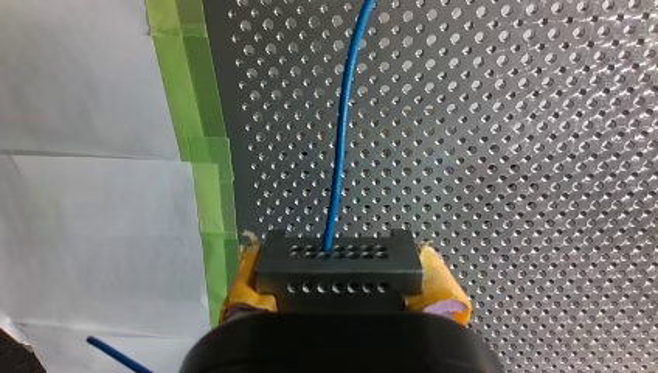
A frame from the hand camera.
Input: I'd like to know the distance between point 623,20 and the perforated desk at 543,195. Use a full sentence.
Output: As the crow flies, point 623,20 to the perforated desk at 543,195 is 162 millimetres.
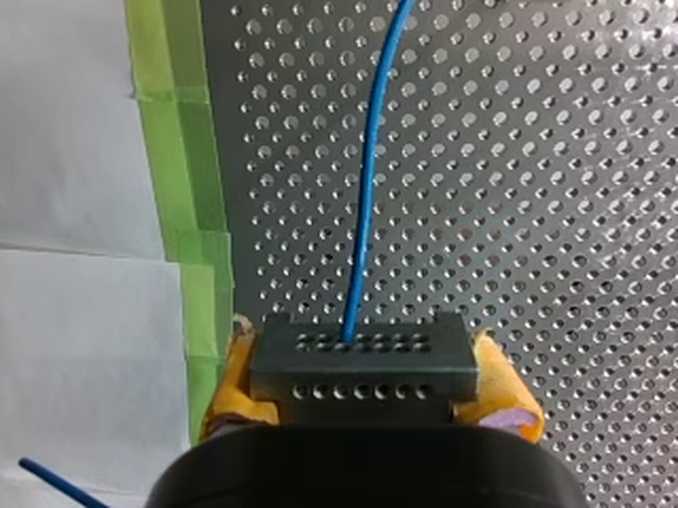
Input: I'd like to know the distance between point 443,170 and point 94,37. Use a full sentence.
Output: As the crow flies, point 443,170 to point 94,37 is 250 millimetres.
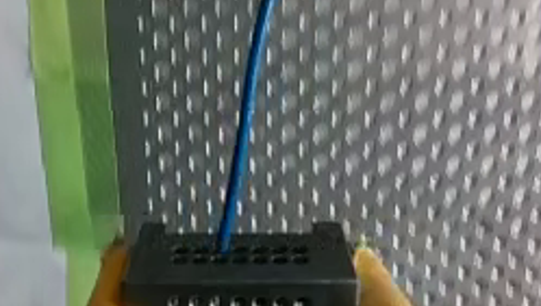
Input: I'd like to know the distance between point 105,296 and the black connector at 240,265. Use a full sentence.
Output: As the crow flies, point 105,296 to the black connector at 240,265 is 26 millimetres.
